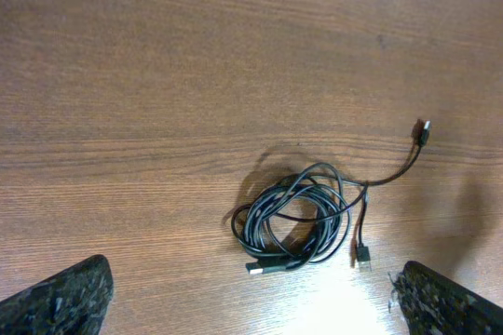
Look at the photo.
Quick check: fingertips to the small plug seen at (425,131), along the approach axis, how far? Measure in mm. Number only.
299
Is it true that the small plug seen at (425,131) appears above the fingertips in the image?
yes
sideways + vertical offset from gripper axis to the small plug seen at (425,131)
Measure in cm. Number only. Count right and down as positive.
[21.1, 5.7]
